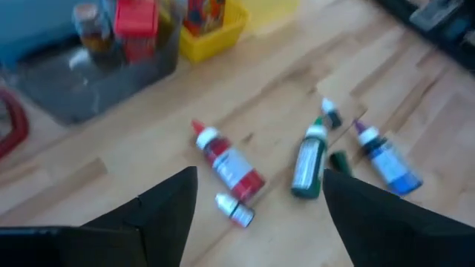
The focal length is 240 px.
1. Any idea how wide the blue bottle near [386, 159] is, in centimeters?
Roughly 3.6 centimeters.
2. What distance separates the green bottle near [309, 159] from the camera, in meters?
Somewhere near 0.295 meters.
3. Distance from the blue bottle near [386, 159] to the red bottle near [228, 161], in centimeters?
That's roughly 21.3 centimeters.
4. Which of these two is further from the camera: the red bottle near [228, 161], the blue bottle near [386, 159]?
Looks like the blue bottle.
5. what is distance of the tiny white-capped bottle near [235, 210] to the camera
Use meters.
The tiny white-capped bottle near [235, 210] sits about 0.267 meters away.
